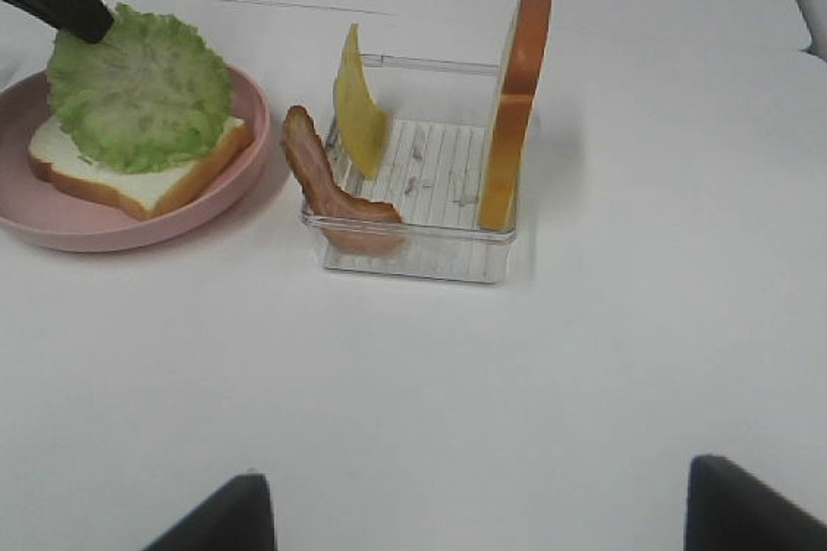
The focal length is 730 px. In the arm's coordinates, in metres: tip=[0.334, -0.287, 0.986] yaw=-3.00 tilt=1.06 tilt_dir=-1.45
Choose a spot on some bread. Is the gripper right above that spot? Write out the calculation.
Bread: pixel (525, 43)
Where the gripper would land: below the picture
Error right in the picture ≈ 0.041 m
Error up in the picture ≈ 0.335 m
Picture right, in the arm's axes = (cos(yaw), sin(yaw)) = (cos(-3.00), sin(-3.00)) = (-0.990, -0.141)
Picture up, in the arm's axes = (-sin(yaw), cos(yaw)) = (0.141, -0.990)
Move = error right × picture right + error up × picture up = 0.041 × (-0.990, -0.141) + 0.335 × (0.141, -0.990) = (0.007, -0.337) m
Target = tip + move = (0.334, -0.287) + (0.007, -0.337) = (0.341, -0.624) m
Distance to move = √(0.007² + (-0.337)²) = 0.337 m
Lined up (within 0.02 m)? 0.337 ≥ 0.02, so no
